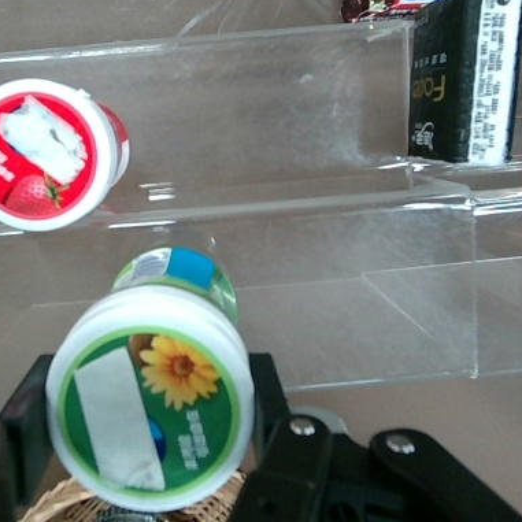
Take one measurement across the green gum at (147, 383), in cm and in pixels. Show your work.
True size ≈ 5.0 cm
Edge pixels: (47, 401), (248, 365)
Size in pixels = √((248 − 47)² + (401 − 365)²) = 204 px
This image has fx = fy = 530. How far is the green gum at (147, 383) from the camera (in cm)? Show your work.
Distance = focal length × true size / size in pixels = 530 × 5.0 / 204 = 13.0 cm
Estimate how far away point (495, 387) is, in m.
0.377
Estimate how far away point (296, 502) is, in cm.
7.7
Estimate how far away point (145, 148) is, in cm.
28.2
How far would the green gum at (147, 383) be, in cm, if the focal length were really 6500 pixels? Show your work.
Distance = focal length × true size / size in pixels = 6500 × 5.0 / 204 = 159.3 cm
